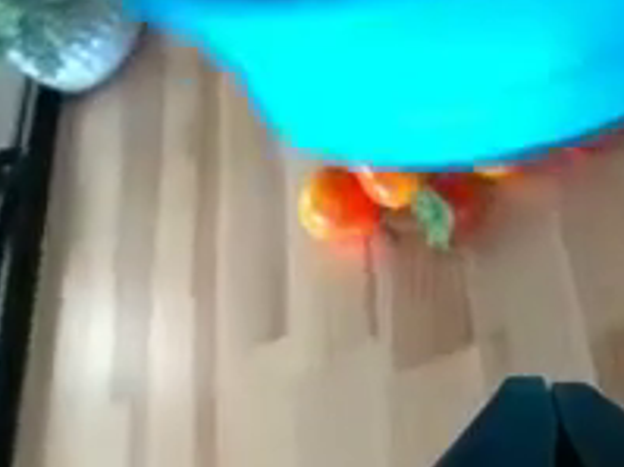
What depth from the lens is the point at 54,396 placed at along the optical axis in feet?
1.84

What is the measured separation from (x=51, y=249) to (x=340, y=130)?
44.2cm

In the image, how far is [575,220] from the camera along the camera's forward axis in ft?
1.27

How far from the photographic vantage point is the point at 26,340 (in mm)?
608

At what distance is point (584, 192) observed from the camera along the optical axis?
1.289 feet

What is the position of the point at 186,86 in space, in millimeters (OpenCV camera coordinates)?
(-73, -88, 630)

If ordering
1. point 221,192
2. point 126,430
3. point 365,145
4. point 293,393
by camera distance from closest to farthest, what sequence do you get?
1. point 365,145
2. point 293,393
3. point 126,430
4. point 221,192

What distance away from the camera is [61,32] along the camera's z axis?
0.64 metres

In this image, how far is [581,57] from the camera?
0.655 ft

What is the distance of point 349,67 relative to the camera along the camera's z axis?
0.20 metres

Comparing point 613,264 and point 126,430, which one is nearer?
point 613,264

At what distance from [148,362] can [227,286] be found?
0.06 metres

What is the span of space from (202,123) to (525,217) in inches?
9.83

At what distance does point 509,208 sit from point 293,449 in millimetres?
136

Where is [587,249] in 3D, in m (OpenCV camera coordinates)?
(0.106, 0.006, 0.379)

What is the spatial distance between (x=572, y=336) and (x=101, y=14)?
39.7cm

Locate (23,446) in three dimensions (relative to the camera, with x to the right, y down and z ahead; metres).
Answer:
(-0.150, 0.113, 0.558)

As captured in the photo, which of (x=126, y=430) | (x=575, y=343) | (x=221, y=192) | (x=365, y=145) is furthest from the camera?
(x=221, y=192)

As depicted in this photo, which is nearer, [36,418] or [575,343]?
[575,343]

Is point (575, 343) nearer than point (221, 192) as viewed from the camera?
Yes

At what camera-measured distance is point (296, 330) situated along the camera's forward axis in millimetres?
464

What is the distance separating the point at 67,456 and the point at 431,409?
0.22 meters

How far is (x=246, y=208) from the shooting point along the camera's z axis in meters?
0.53
